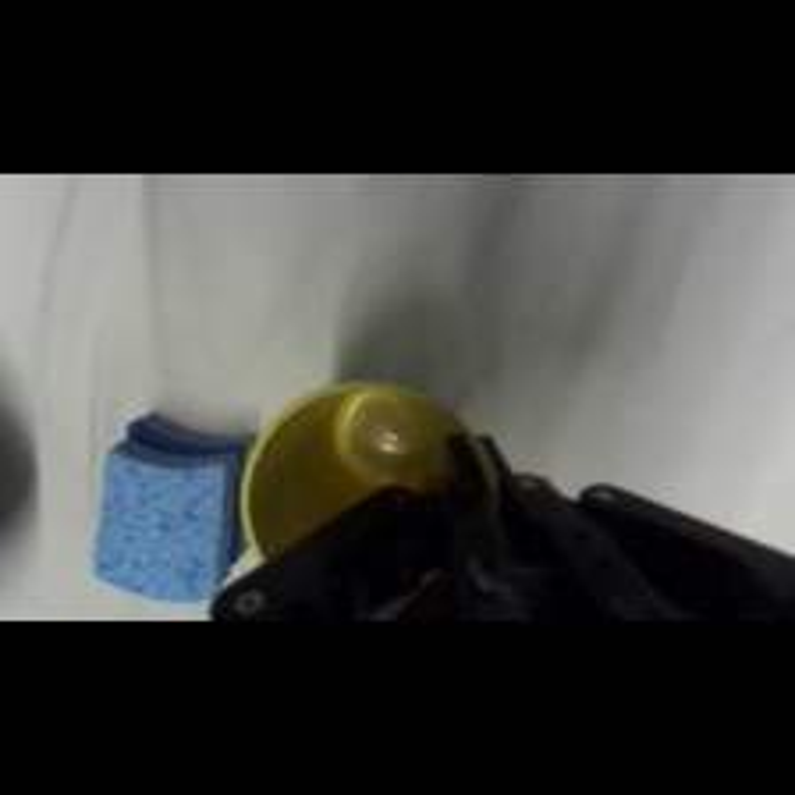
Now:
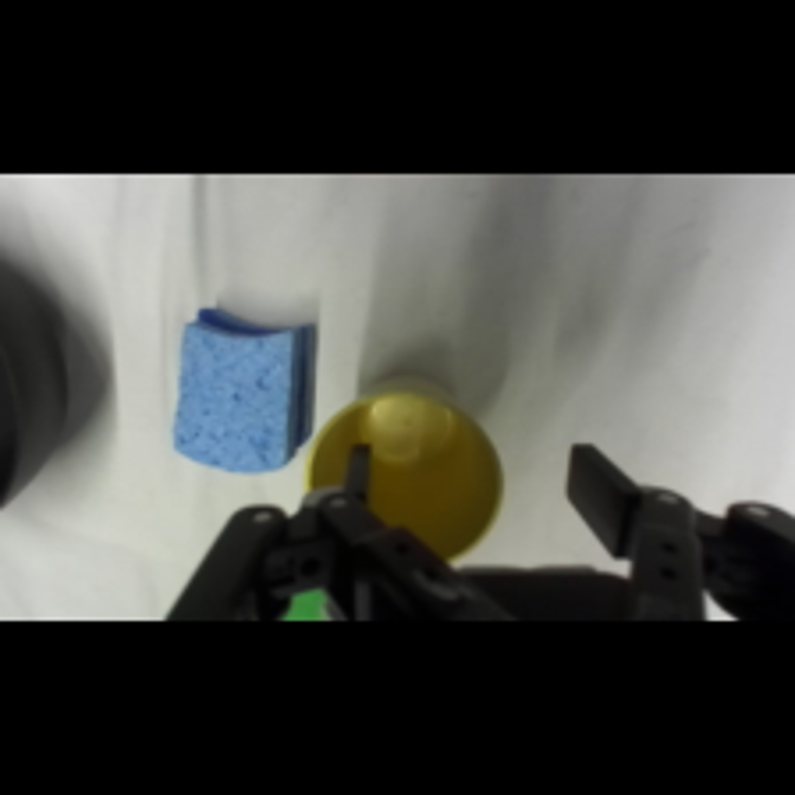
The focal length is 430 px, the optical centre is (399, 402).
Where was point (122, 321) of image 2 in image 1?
[47, 421]
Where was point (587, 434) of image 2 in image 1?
hidden
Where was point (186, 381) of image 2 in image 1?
[108, 508]
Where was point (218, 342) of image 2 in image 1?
[144, 470]
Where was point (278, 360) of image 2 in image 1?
[208, 492]
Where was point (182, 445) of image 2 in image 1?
[103, 571]
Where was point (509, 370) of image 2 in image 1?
hidden
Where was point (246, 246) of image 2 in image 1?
[184, 355]
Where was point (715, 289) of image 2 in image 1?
[660, 423]
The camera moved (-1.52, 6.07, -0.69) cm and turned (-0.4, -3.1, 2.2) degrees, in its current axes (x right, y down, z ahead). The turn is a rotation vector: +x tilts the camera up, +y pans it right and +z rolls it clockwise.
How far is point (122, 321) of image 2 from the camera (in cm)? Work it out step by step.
Same point in image 1: (47, 421)
Lens distortion: small
With the camera's turn undone = (47, 421) rotated by (0.4, 3.1, -2.2) degrees = (85, 430)
Disparity in y = 430 − 321 = 109 px
Pixels from centre = 430 − 402 = 28 px
Depth = (focal length × move down − pixels from centre × move ahead) / disparity = (430 × 6.07 − 28 × (-0.69)) / 109 = (2610.1 − (-19.32)) / 109 = 2629.42 / 109 = 24.1 cm
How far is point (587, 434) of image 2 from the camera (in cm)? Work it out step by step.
Same point in image 1: hidden, so can't triangulate
Depth ≈ 23.8 cm
